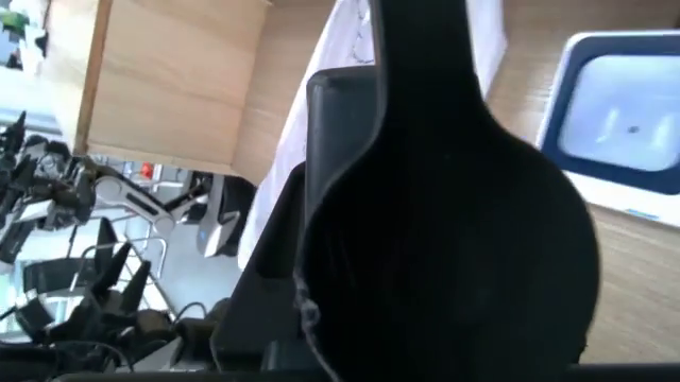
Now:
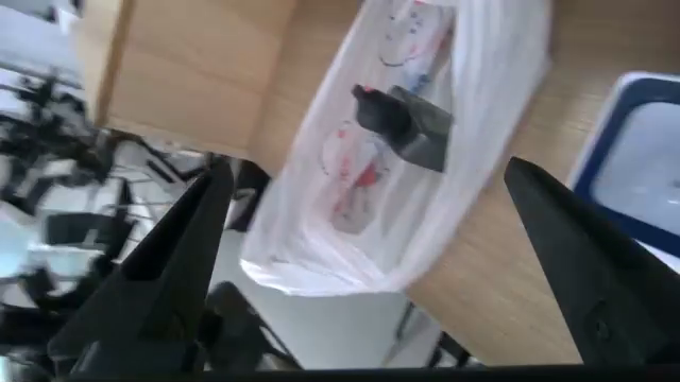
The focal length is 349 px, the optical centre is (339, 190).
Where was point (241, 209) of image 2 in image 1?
[228, 233]
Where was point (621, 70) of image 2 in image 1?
[570, 38]
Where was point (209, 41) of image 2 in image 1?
[185, 62]
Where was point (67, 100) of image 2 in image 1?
[39, 142]
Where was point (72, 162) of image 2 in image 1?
[49, 203]
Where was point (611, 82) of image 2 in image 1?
[561, 47]
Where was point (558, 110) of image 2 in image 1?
[520, 81]
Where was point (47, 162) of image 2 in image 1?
[23, 206]
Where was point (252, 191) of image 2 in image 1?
[237, 213]
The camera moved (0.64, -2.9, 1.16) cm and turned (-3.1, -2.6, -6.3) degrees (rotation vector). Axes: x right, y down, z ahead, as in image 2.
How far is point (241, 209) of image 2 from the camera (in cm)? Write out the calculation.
Match in image 1: (228, 233)
Lens distortion: small
Corrected for the turn = (228, 233) rotated by (3.1, 2.6, 6.3) degrees = (243, 202)
Parallax in y = 202 - 209 = -7 px, too small to triangulate
Depth ~ 165.8 cm
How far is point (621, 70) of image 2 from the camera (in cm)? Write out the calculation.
Match in image 1: (570, 38)
Lens distortion: small
Corrected for the turn = (570, 38) rotated by (3.1, 2.6, 6.3) degrees = (617, 38)
Parallax in y = 38 - 70 = -32 px
Pixels from centre = 38 - 190 = -152 px
Depth = (focal length * move down - pixels from centre * move ahead) / parallax = (349 * (-2.9) - (-152) * 1.16) / (-32) = (-1012.1 - (-176.32)) / (-32) = -835.78 / (-32) = 26.1 cm
